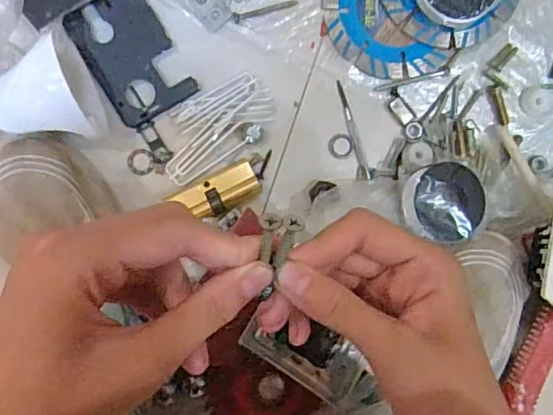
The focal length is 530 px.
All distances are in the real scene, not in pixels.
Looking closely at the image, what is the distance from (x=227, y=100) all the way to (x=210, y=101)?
1.3cm

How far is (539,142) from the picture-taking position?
414 millimetres

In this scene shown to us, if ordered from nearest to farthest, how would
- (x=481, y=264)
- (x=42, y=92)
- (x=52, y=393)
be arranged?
(x=52, y=393), (x=42, y=92), (x=481, y=264)

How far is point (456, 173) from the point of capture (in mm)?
379

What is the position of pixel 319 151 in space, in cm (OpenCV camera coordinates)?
(3.3, -4.4, 40.5)

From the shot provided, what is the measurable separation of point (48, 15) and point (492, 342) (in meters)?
0.39

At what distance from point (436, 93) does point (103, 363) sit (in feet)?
1.05

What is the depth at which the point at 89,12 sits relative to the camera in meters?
0.38

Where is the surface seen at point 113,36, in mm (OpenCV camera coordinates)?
(-117, -123, 381)

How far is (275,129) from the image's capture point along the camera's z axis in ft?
1.31

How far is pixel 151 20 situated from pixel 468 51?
0.784 feet

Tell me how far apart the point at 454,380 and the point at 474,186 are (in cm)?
20.3

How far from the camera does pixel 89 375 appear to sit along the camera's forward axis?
0.19 metres

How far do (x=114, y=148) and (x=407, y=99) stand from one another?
222 millimetres

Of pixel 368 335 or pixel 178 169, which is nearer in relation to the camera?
pixel 368 335

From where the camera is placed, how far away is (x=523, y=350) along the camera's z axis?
41.4 centimetres

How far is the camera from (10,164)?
0.34 metres

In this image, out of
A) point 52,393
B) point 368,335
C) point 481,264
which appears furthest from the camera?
point 481,264

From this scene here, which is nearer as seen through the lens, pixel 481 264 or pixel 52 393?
pixel 52 393

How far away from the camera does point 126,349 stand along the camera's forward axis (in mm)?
194

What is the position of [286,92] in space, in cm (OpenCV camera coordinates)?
(0.8, -8.7, 39.8)

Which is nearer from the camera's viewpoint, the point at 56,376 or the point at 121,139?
the point at 56,376

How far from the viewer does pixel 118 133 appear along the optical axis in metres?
0.39
